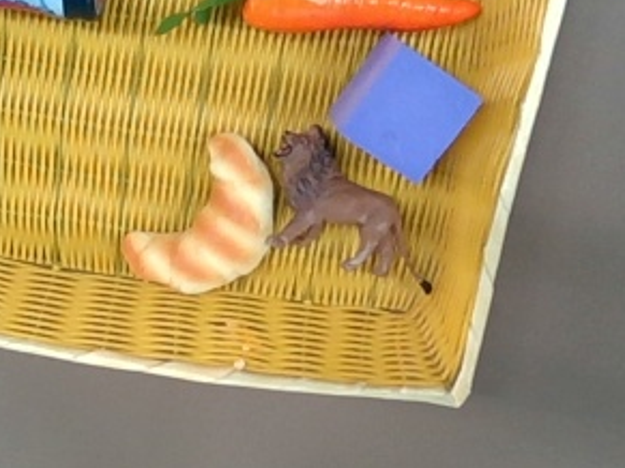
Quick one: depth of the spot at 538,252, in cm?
Roughly 57.6 cm
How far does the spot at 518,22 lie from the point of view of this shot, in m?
Roughly 0.484 m
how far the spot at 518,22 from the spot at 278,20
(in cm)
Roughly 13.7 cm
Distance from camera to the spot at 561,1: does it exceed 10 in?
Yes
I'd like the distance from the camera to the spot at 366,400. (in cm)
Roughly 61.2 cm
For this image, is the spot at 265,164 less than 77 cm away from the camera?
Yes
